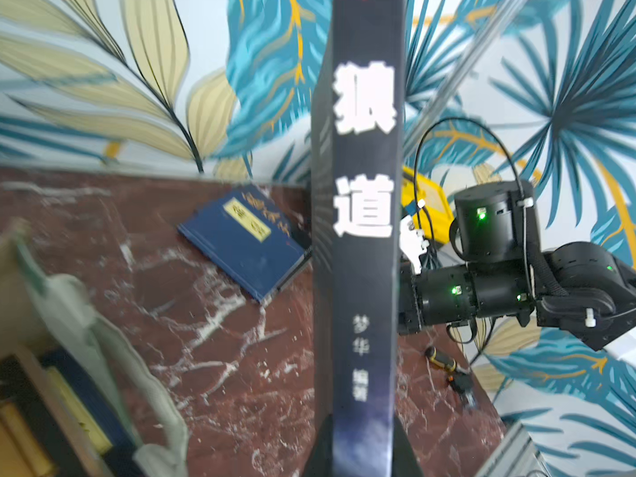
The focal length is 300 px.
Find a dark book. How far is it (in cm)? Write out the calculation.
Position in the image: (246, 236)
Edge pixels: (210, 203), (292, 276)
Size in pixels = √((292 - 210)² + (276 - 203)²) = 110 px
Real size ≈ 19.9 cm
Depth = focal length · real size / size in pixels = 300 · 19.9 / 110 = 54.3 cm
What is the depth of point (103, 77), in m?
0.445
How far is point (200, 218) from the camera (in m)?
0.536
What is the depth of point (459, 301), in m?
0.300
